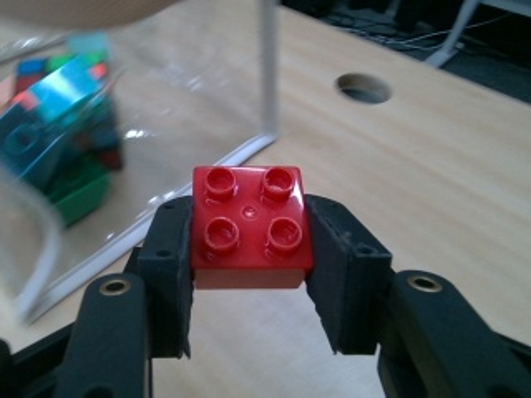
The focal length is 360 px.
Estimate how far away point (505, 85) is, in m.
1.478
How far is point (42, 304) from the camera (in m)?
0.183
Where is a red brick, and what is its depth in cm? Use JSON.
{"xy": [249, 226], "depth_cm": 9.4}
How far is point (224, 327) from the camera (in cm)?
18.2
